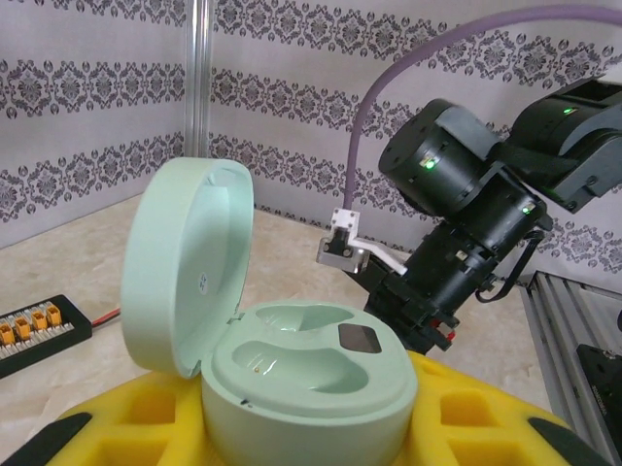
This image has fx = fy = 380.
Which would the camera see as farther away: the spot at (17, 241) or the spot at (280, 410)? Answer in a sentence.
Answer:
Ranking the spot at (17, 241) and the spot at (280, 410) by depth, the farther comes out as the spot at (17, 241).
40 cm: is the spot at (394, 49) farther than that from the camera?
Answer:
yes
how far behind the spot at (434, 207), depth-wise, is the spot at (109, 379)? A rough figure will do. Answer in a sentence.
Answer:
The difference in camera distance, the spot at (109, 379) minus the spot at (434, 207), is 8 cm.
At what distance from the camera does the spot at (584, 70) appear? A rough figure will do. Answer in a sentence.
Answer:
Along the camera's viewing axis, the spot at (584, 70) is 57 cm out.
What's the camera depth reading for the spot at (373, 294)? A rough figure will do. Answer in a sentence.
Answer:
The spot at (373, 294) appears at a camera distance of 31 cm.
